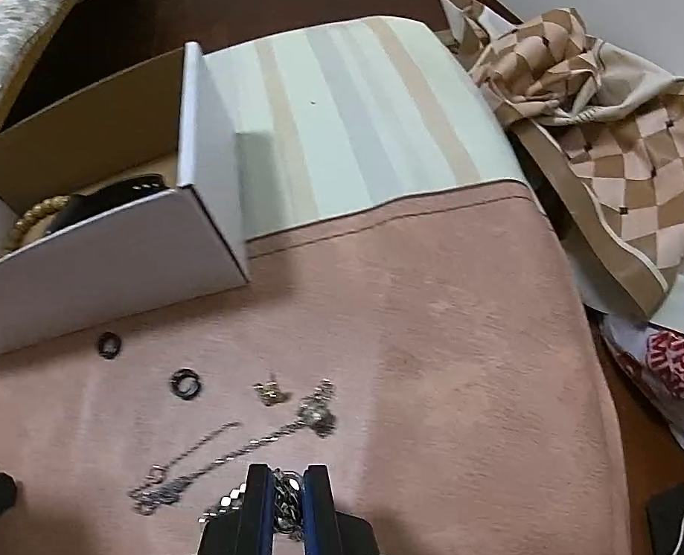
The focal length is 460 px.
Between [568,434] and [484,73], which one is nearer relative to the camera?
[568,434]

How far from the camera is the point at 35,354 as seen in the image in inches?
8.36

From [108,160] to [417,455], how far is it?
9.95 inches

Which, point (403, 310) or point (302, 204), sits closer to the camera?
point (403, 310)

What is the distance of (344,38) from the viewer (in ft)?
1.02

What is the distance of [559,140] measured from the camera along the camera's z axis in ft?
1.96

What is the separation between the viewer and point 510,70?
0.54m

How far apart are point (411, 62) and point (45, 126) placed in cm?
23.5

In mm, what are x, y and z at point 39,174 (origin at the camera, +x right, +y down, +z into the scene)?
(-197, -79, 255)

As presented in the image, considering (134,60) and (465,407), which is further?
(134,60)

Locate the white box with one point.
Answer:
(80,280)

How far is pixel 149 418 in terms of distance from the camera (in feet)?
0.61

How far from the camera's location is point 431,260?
0.21 metres

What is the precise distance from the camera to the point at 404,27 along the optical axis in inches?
11.87

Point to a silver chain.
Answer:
(285, 502)

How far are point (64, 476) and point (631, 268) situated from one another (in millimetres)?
586

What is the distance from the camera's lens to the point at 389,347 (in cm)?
18.9

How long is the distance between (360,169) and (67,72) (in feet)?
5.66

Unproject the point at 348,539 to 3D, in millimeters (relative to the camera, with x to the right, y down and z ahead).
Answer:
(2, 53, 83)
